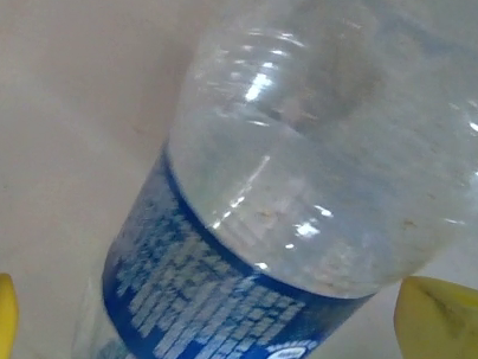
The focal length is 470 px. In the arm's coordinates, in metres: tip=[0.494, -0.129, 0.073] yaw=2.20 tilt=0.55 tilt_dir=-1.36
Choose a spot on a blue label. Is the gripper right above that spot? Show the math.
Blue label: pixel (217, 327)
Where the gripper would land: (206, 297)
Offset right in the picture ≈ 0.004 m
Offset up in the picture ≈ -0.003 m
Picture right, in the arm's axes = (cos(yaw), sin(yaw)) = (cos(2.20), sin(2.20)) = (-0.589, 0.808)
Picture up, in the arm's axes = (-sin(yaw), cos(yaw)) = (-0.808, -0.589)
Move = offset right × picture right + offset up × picture up = 0.004 × (-0.589, 0.808) + (-0.003) × (-0.808, -0.589) = (0.000, 0.005) m
New position = tip + move = (0.494, -0.129) + (0.000, 0.005) = (0.494, -0.124) m
Distance to move = √(0.000² + 0.005²) = 0.005 m
Lined up (within 0.02 m)? 0.005 < 0.02, so yes
